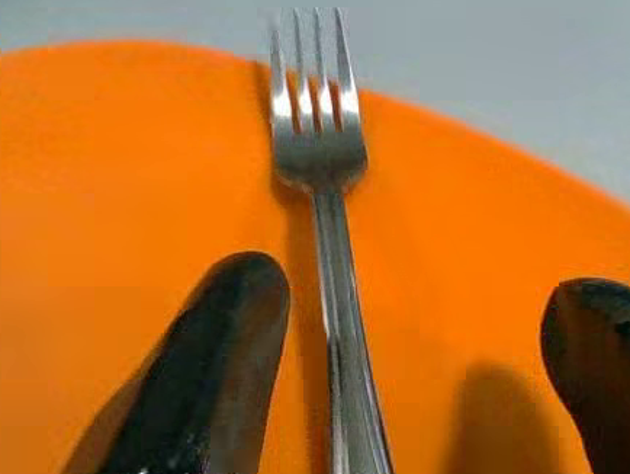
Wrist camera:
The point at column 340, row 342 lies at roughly 0.107 m from the camera.
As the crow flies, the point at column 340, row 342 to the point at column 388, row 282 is 0.020 m.
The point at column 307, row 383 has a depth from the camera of 0.107 m.
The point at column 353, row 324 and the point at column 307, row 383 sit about 0.014 m from each other.
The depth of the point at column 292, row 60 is 0.171 m.
